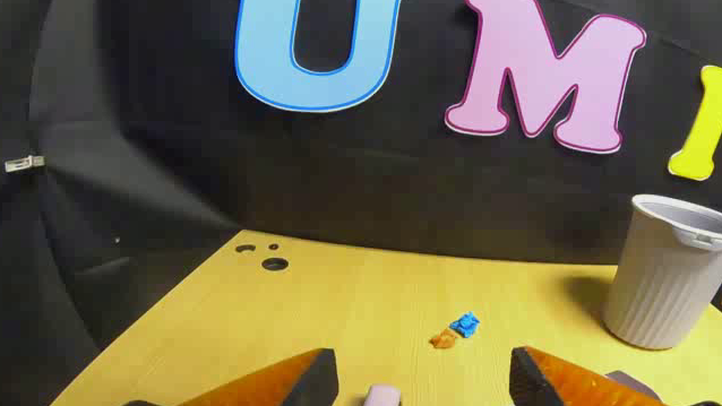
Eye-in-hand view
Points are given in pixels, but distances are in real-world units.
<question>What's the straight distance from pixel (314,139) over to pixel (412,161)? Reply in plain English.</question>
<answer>The straight-line distance between pixel (314,139) and pixel (412,161) is 0.175 meters.</answer>
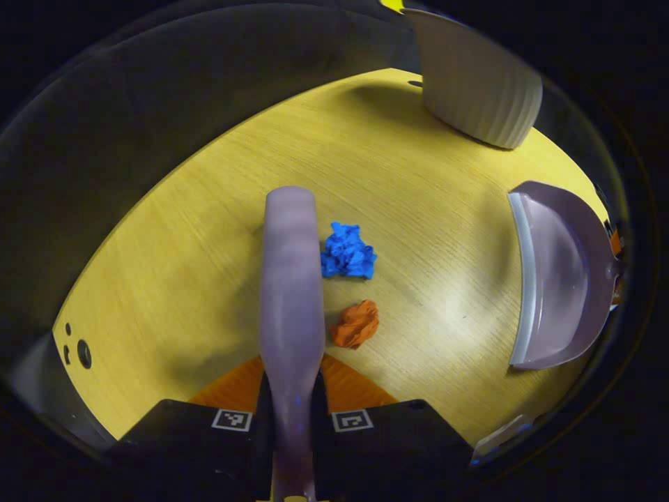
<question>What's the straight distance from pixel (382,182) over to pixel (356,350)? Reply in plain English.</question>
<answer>The straight-line distance between pixel (382,182) and pixel (356,350) is 0.171 meters.</answer>
